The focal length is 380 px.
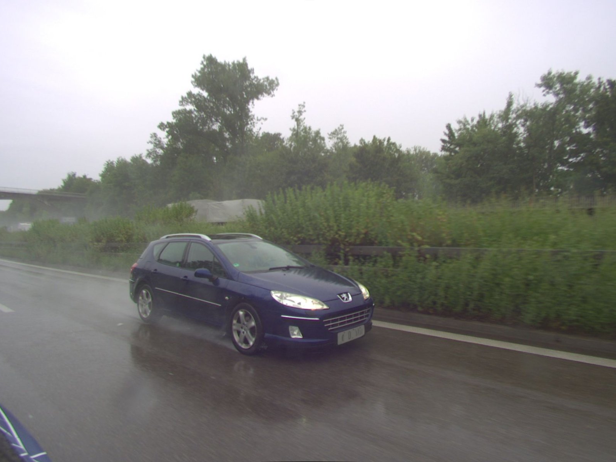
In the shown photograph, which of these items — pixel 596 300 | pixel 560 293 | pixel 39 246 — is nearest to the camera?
pixel 596 300

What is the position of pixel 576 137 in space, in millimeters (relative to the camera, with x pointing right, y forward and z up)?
(16290, 23153, 5511)

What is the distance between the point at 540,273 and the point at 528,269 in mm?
170

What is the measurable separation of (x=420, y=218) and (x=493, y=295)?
6.74 feet

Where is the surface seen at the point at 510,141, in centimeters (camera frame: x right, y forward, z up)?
(1423, 2682, 610)

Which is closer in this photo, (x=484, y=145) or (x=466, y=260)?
(x=466, y=260)

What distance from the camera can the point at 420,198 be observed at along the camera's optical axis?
25.0 ft

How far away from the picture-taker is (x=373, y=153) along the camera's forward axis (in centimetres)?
3371

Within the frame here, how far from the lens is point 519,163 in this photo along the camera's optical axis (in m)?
26.3

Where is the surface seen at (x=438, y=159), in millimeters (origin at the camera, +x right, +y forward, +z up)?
(12268, 36023, 6593)

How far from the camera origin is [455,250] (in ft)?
22.2

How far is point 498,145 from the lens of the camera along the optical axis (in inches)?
989

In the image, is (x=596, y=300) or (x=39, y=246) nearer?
(x=596, y=300)

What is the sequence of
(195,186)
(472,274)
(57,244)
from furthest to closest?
(195,186) > (57,244) > (472,274)

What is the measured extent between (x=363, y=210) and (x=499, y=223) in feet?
8.81

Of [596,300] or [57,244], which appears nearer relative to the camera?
[596,300]

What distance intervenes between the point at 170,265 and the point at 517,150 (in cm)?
2736

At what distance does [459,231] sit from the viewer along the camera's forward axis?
23.8 feet

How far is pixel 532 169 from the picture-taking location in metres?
28.1

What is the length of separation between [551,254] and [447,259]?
1670 mm

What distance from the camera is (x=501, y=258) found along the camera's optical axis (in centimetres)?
599

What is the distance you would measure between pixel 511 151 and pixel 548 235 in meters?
23.5

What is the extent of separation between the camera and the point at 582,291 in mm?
5177
